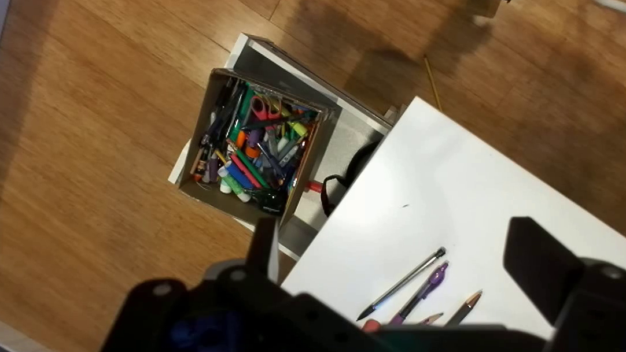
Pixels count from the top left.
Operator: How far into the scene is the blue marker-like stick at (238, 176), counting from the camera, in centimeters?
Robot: 77.4cm
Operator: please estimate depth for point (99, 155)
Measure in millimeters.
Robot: 1443mm
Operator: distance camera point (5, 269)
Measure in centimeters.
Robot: 166.2cm
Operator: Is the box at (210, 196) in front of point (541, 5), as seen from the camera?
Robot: yes
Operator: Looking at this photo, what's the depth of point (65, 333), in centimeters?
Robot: 167.6cm
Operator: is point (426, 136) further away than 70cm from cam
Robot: no
